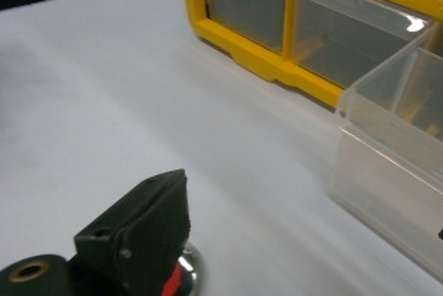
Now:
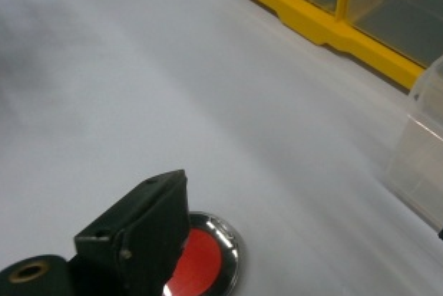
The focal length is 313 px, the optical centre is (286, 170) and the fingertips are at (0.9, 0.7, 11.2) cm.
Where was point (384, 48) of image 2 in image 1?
[326, 82]
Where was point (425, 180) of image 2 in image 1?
[367, 192]
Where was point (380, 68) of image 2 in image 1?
[324, 99]
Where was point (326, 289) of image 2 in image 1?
[282, 295]
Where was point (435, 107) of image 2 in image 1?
[365, 124]
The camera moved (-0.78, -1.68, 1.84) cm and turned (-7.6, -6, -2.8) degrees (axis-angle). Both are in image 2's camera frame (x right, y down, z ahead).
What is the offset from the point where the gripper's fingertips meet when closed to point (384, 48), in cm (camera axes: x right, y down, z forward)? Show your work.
Same point in image 1: (326, 82)
Lens distortion: small
Without the rotation = (326, 82) rotated by (7.6, 6, 2.8) degrees = (368, 36)
Parallax in x = 368 - 384 = -16 px
Pixels from centre = 368 - 286 = 82 px
Depth = (focal length * move right - pixels from centre * move ahead) / parallax = (313 * (-0.78) - 82 * 1.84) / (-16) = (-244.14 - 150.88) / (-16) = -395.02 / (-16) = 24.7 cm
Right of the camera ≈ 7.9 cm
Down from the camera ≈ -9.7 cm
From the fingertips = (right, down, depth) - fingertips = (7.9, -9.7, 24.7) - (0.9, 0.7, 11.2) = (7.0, -10.4, 13.5) cm
Is that point where the fingertips would close? no
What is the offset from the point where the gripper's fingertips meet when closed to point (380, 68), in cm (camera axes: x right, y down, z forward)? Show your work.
Same point in image 1: (324, 99)
Lens distortion: small
Without the rotation = (324, 99) rotated by (7.6, 6, 2.8) degrees = (365, 55)
Parallax in x = 365 - 380 = -15 px
Pixels from centre = 365 - 286 = 79 px
Depth = (focal length * move right - pixels from centre * move ahead) / parallax = (313 * (-0.78) - 79 * 1.84) / (-15) = (-244.14 - 145.36) / (-15) = -389.5 / (-15) = 26.0 cm
Right of the camera = (x - centre x) * depth / focal length = (380 - 286) * 26.0 / 313 = 7.8 cm
Down from the camera = (y - centre y) * depth / focal length = (68 - 170) * 26.0 / 313 = -8.5 cm
From the fingertips = (right, down, depth) - fingertips = (7.8, -8.5, 26.0) - (0.9, 0.7, 11.2) = (6.9, -9.2, 14.8) cm
Is that point where the fingertips would close? no
